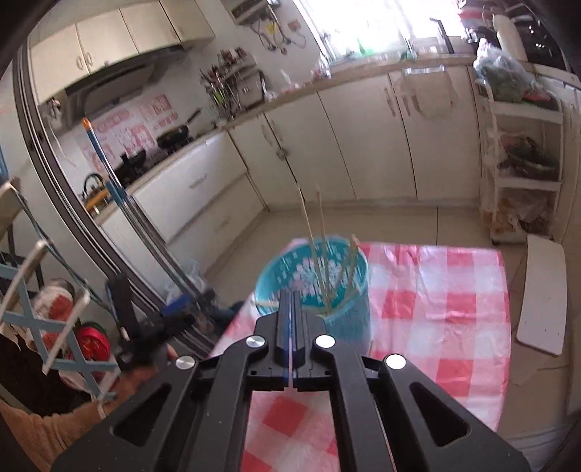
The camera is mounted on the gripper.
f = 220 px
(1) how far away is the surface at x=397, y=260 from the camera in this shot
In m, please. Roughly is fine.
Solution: 0.41m.
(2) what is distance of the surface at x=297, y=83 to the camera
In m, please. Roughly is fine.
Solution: 1.26m.
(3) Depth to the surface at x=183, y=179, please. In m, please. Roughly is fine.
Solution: 1.17m.
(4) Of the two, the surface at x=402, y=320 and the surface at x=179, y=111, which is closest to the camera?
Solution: The surface at x=402, y=320.
